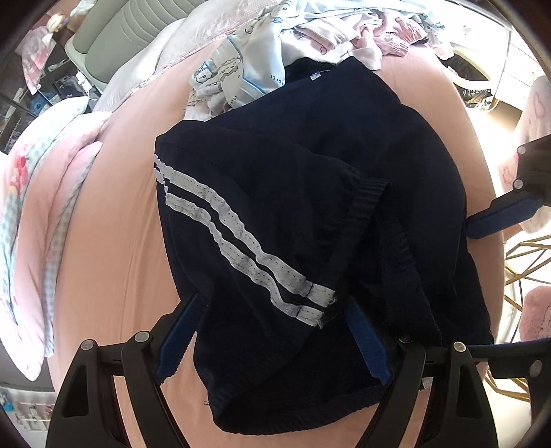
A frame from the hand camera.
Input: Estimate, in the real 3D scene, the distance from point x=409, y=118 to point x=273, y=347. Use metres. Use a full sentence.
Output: The distance separating point x=409, y=118 and point x=273, y=347 is roughly 0.161 m.
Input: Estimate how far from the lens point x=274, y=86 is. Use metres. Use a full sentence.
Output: Point x=274, y=86 is at a depth of 0.147 m.
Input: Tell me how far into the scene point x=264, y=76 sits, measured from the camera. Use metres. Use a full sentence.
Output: The range from the camera to point x=264, y=76 is 0.141 m.
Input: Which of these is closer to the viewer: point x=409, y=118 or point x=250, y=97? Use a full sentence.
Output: Between point x=409, y=118 and point x=250, y=97, the one that comes first in depth is point x=409, y=118.
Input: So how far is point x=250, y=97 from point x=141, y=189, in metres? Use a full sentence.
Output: The real-world distance between point x=250, y=97 and point x=141, y=189 is approximately 0.187 m.
